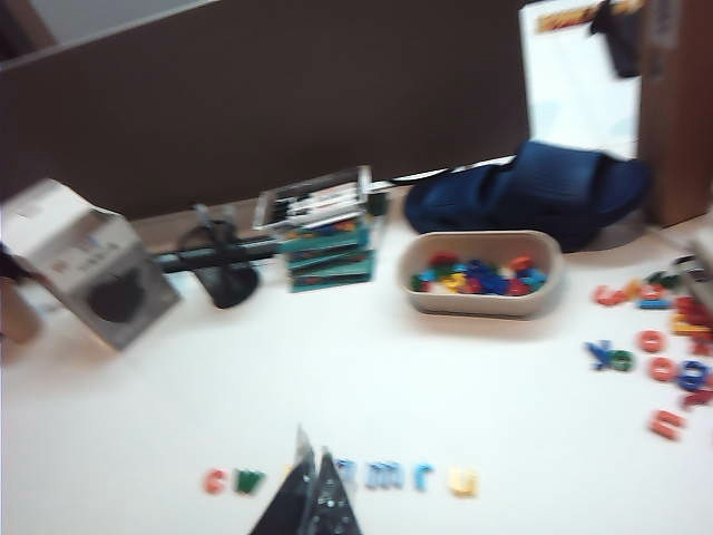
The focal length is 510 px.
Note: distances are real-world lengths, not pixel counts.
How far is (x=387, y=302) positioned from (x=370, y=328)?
4.5cm

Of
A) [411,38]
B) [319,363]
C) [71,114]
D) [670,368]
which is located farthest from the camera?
[71,114]

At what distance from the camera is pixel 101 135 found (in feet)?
2.742

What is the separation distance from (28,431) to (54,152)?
0.465 m

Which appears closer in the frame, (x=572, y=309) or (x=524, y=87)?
(x=572, y=309)

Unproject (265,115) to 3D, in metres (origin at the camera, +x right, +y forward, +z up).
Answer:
(-0.147, 0.770, 0.228)

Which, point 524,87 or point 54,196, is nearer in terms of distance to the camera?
point 524,87

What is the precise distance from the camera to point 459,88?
0.704 meters

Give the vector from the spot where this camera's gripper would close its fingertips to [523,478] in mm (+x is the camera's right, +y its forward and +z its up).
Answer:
(151, 357, -152)

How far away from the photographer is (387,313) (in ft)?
2.122

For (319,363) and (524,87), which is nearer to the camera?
(319,363)

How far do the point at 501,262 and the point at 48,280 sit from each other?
58.2 cm

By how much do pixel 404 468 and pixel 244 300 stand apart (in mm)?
370

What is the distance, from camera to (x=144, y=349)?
74.2 cm

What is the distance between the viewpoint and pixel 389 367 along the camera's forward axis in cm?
58.5

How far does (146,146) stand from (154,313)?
28.1 centimetres

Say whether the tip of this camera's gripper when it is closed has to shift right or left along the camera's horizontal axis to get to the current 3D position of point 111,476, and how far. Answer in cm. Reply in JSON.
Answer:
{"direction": "left", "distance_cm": 28.3}

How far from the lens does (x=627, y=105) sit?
2.690ft

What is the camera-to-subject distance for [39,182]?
36.47 inches

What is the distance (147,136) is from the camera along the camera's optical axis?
0.826 m

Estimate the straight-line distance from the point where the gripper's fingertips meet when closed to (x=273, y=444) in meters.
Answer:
0.497

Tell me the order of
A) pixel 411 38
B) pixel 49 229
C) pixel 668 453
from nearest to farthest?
pixel 668 453
pixel 411 38
pixel 49 229

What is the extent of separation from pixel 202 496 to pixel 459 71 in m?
0.607

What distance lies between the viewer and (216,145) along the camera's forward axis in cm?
81.9

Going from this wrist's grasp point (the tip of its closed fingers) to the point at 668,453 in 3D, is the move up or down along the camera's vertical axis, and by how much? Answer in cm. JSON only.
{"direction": "down", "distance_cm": 12.2}

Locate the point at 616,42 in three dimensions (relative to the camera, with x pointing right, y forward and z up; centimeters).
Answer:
(47.7, 95.8, 42.0)

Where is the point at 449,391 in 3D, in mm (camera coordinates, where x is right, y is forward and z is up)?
(92, 538, -133)
